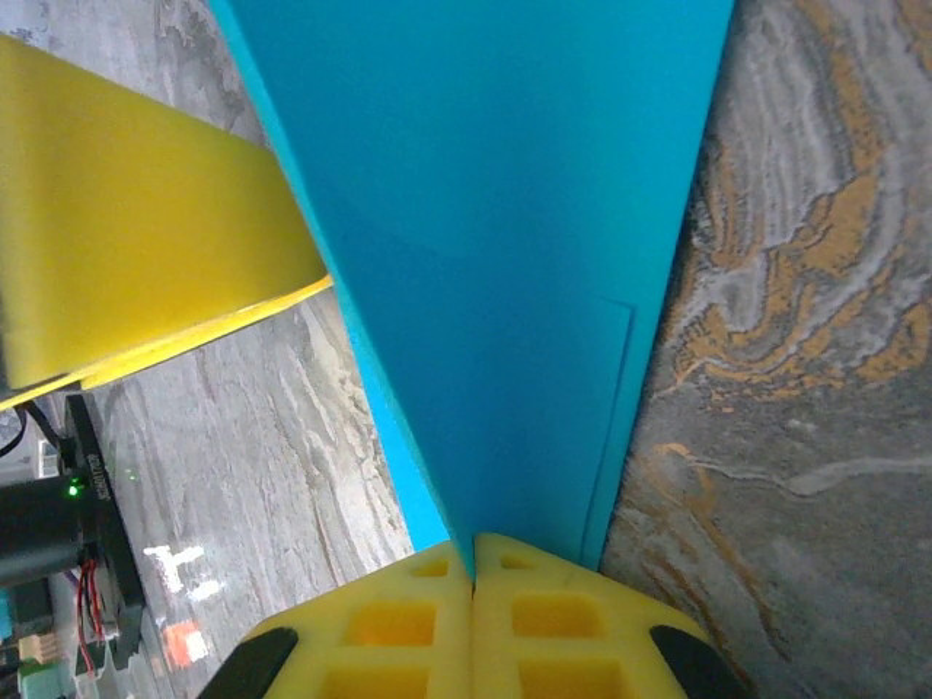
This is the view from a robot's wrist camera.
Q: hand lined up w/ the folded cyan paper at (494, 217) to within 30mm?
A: no
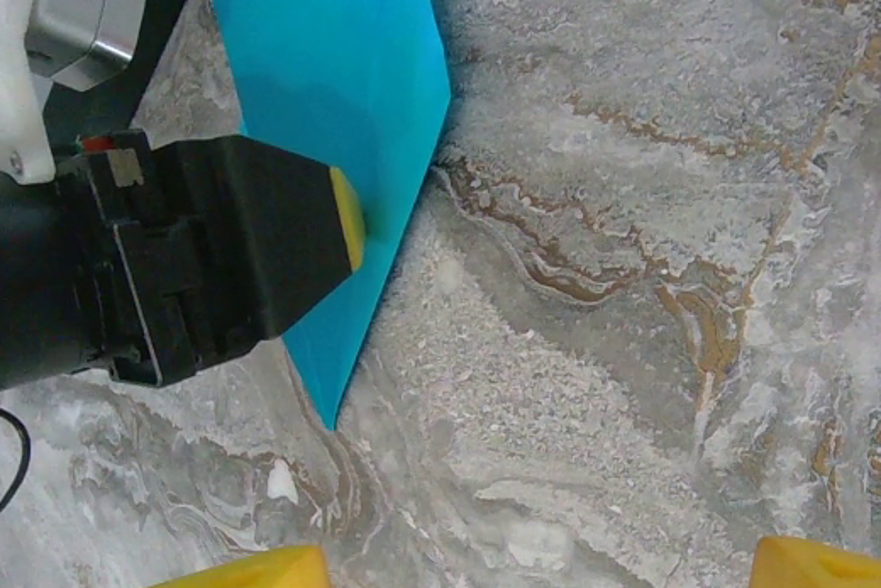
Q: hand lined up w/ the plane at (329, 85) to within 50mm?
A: no
